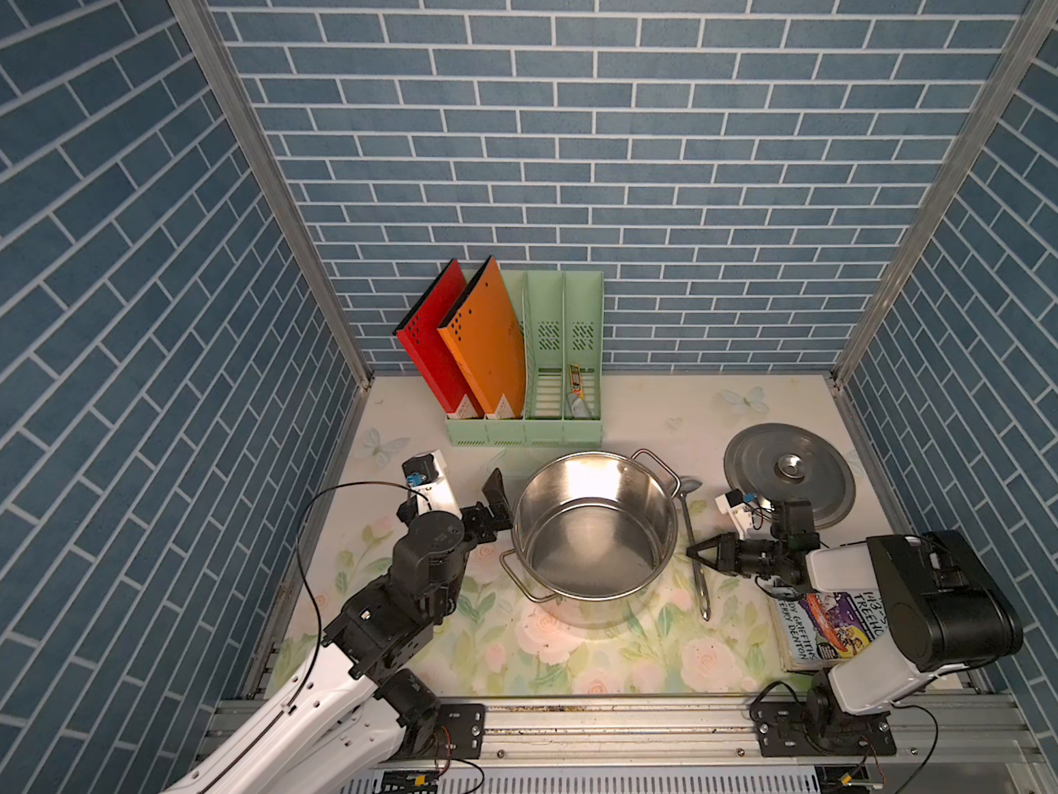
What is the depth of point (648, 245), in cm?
100.1
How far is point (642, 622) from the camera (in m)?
0.854
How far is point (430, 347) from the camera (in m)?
0.899
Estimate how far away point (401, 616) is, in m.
0.522
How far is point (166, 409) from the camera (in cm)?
67.2
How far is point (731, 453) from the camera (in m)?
1.083
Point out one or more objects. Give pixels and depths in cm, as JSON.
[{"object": "small item in organizer", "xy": [580, 406], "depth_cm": 114.7}, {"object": "red folder", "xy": [419, 329], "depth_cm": 90.6}, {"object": "orange folder", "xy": [483, 333], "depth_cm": 90.9}, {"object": "green file organizer", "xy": [563, 317], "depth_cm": 112.5}]
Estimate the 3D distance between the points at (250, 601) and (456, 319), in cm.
58.6
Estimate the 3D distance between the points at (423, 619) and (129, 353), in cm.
49.6
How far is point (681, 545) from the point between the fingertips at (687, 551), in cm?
3.0
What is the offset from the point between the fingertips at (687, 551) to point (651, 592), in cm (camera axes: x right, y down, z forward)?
-7.4, 5.4, -5.9
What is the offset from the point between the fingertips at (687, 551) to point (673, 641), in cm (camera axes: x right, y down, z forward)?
-3.9, 13.1, -7.4
